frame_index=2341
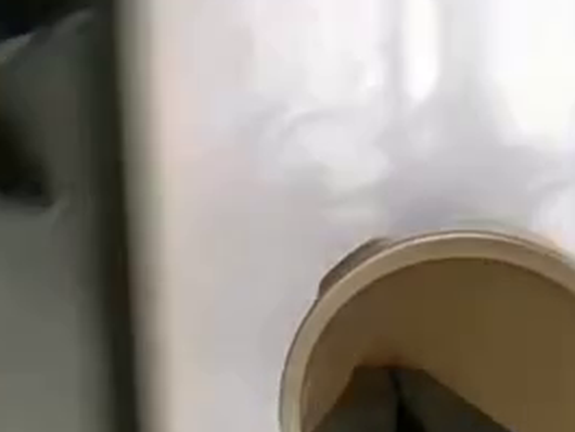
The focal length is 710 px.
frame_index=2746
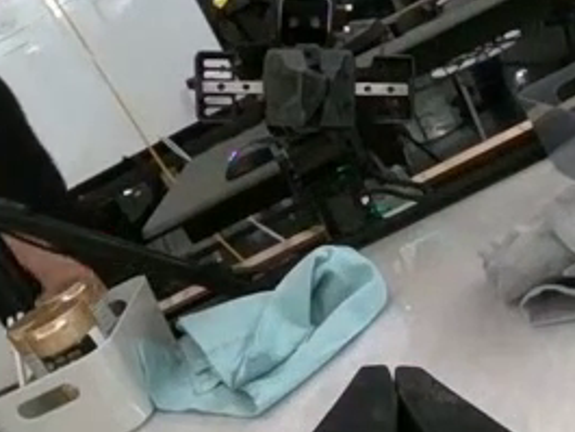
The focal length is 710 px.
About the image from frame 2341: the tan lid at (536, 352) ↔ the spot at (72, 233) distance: 159 millimeters
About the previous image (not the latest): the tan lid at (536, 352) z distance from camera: 100 millimeters
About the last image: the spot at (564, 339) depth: 421 millimeters
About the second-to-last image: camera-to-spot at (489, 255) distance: 101 millimeters
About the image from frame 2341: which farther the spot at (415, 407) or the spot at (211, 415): the spot at (211, 415)
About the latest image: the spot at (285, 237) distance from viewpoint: 954 millimeters
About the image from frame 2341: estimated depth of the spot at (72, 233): 222 millimeters
